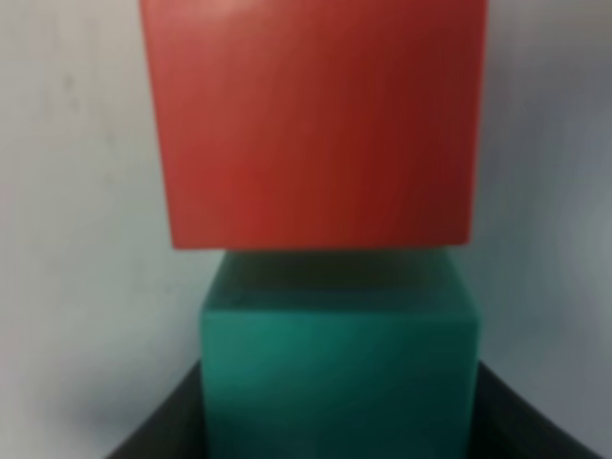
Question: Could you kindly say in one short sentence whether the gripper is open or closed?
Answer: The gripper looks closed around a block.

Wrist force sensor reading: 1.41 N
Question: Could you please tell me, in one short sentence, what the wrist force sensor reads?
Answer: The wrist force sensor reads 1.41 N.

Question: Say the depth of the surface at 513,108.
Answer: 12.4 cm.

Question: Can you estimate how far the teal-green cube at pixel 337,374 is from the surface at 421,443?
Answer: 2.0 cm.

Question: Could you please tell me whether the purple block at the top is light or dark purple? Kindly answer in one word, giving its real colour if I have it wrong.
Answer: Red

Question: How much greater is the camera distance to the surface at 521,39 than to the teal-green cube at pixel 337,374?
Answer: 2.1 cm.

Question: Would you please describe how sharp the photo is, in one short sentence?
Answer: The photo is soft and blurry.

